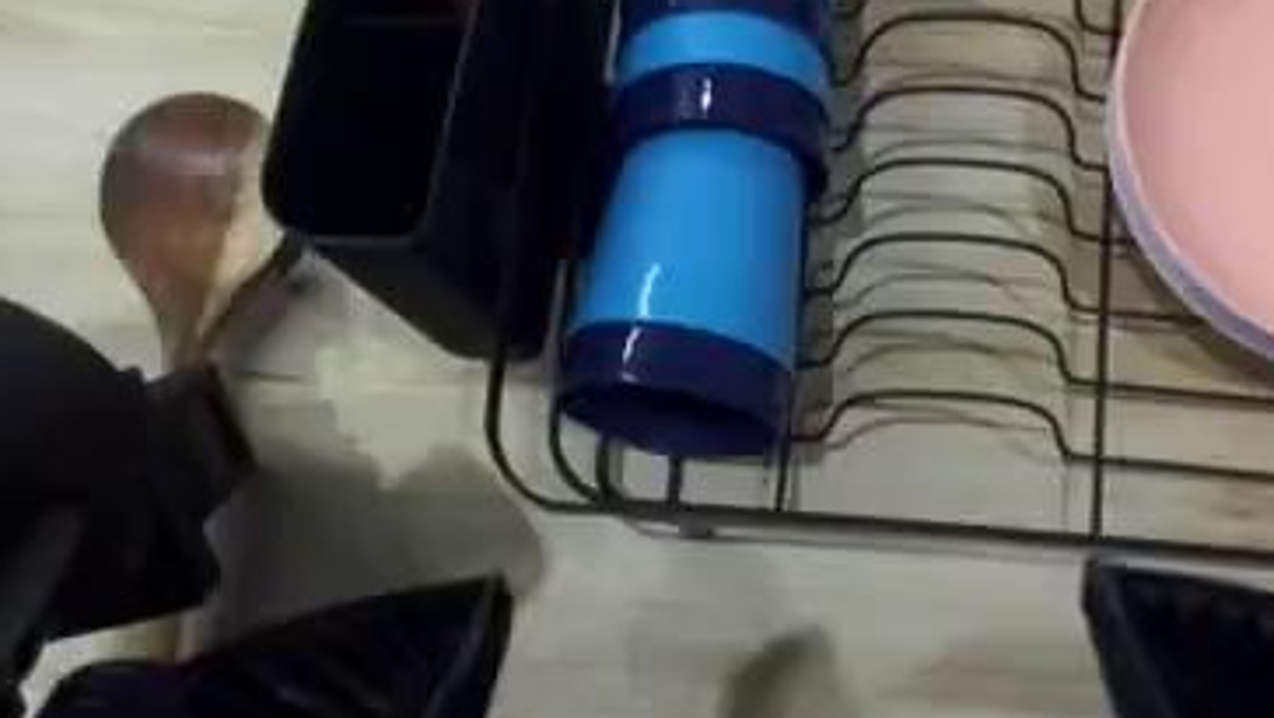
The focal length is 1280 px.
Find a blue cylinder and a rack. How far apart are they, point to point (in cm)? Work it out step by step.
Blue cylinder: pixel (687, 302), depth: about 38.4 cm
Rack: pixel (1030, 411), depth: about 46.9 cm
Difference in the image plane: about 12.3 cm
Depth difference = 46.9 - 38.4 = 8.5 cm
Total distance = sqrt(difference in the image plane^2 + depth difference^2) = sqrt(12.3^2 + 8.5^2) = 15.0 cm
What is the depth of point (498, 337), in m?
0.41
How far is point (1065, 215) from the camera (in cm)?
48.3
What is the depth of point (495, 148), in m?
0.38
